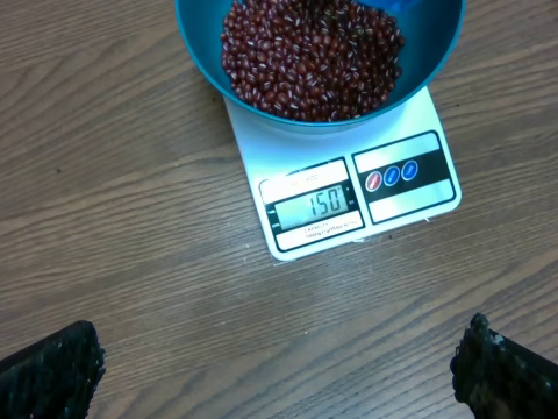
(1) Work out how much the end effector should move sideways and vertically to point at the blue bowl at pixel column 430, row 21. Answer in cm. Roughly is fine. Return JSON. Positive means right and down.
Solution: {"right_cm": 9, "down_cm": -8}
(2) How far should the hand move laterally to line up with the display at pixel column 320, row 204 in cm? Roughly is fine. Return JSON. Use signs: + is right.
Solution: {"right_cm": 3}
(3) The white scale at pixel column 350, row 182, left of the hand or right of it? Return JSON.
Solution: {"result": "right"}
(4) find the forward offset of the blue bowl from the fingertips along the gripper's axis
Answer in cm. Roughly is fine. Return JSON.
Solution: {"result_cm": 19}
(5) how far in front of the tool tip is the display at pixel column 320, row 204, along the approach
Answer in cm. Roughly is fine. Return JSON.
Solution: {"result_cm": 19}
